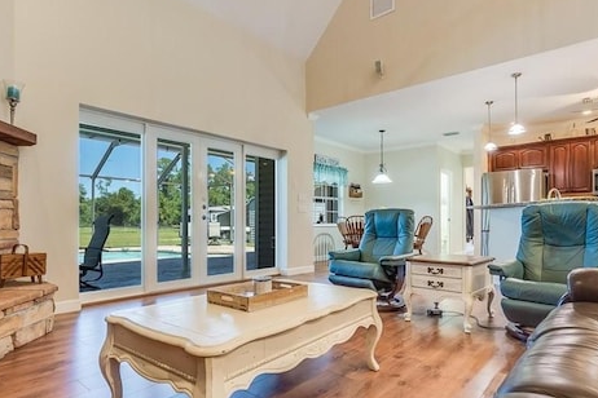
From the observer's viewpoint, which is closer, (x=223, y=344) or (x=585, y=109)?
(x=223, y=344)

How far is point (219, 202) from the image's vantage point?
5231 millimetres

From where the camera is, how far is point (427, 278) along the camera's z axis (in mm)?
3227

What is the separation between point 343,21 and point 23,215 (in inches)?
198

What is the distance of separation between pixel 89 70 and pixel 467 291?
13.5 feet

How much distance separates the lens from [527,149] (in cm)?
667

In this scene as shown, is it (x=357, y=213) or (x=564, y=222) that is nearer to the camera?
(x=564, y=222)

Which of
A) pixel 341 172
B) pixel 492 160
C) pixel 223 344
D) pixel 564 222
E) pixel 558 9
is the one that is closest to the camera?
pixel 223 344

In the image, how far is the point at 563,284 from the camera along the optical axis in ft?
9.14

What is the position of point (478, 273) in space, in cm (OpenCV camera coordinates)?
(151, 63, 321)

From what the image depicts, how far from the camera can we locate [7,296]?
8.03 feet

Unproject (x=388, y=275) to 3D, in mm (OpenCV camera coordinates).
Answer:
(868, 755, 3664)

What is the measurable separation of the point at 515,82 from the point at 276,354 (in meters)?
5.03

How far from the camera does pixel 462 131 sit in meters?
7.51

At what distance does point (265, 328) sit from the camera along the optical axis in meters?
1.46

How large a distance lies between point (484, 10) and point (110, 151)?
4647 millimetres

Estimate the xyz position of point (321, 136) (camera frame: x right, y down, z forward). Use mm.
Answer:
(453, -1279, 7914)

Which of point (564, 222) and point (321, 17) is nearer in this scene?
point (564, 222)

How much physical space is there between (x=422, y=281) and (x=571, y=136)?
518 cm

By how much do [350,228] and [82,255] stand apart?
431 centimetres

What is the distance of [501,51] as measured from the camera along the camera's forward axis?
452 centimetres

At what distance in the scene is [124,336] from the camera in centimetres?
157

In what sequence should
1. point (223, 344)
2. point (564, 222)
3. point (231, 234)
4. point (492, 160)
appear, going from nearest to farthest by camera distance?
point (223, 344), point (564, 222), point (231, 234), point (492, 160)
